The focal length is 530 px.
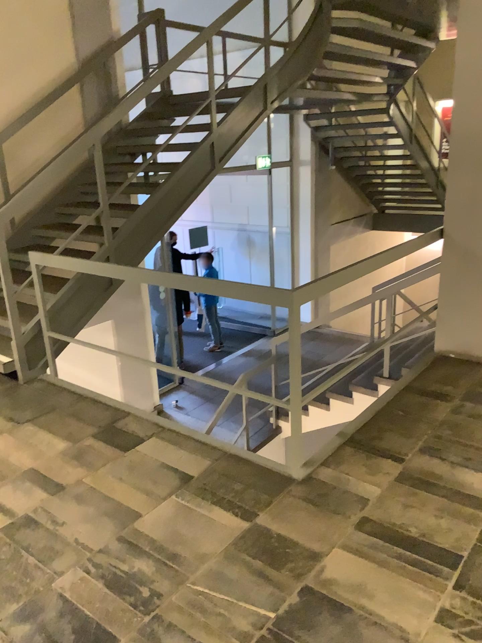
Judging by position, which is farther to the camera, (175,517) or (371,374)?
(371,374)

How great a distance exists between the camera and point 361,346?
3.01m

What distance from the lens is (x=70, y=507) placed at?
7.75ft

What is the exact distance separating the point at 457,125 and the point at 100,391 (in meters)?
2.91

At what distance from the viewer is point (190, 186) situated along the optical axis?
185 inches

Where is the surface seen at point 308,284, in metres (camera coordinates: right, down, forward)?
(0.32, -0.14, 2.48)

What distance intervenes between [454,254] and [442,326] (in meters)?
0.53

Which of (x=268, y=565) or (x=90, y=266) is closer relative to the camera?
(x=268, y=565)

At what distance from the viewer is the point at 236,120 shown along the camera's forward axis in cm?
471

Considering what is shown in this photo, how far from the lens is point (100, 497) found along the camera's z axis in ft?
7.93

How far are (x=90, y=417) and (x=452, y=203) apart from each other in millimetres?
2712

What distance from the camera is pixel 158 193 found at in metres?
4.42

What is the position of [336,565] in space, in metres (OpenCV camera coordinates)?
(0.36, 0.93, 1.97)

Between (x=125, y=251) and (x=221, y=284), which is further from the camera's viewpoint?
(x=125, y=251)

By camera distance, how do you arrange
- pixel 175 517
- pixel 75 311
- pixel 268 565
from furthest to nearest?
pixel 75 311, pixel 175 517, pixel 268 565

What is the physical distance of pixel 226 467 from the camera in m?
2.62

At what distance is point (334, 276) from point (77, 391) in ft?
6.13

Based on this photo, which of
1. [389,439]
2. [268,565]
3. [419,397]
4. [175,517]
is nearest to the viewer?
[268,565]

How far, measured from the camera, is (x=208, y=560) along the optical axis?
2029mm

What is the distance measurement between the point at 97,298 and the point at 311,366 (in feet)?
6.58

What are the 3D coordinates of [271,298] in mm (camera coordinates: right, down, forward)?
(141, -70, 2406)

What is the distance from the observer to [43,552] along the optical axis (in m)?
2.11

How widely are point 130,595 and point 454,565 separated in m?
1.17
